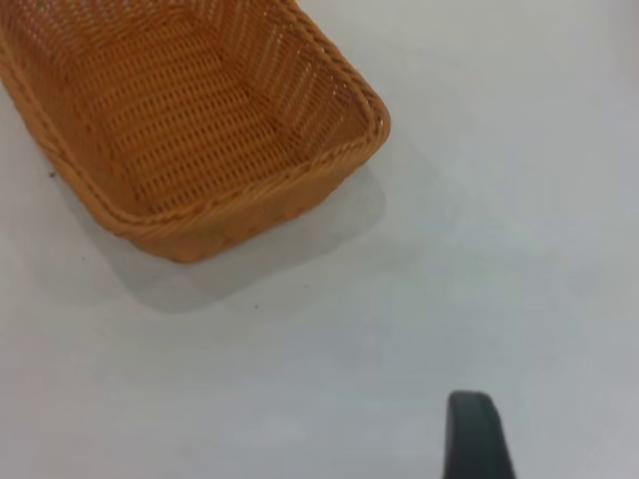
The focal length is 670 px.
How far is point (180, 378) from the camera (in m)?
0.445
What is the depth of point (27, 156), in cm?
52.5
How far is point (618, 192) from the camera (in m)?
0.556
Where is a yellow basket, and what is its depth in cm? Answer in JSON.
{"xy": [189, 123], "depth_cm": 54.1}
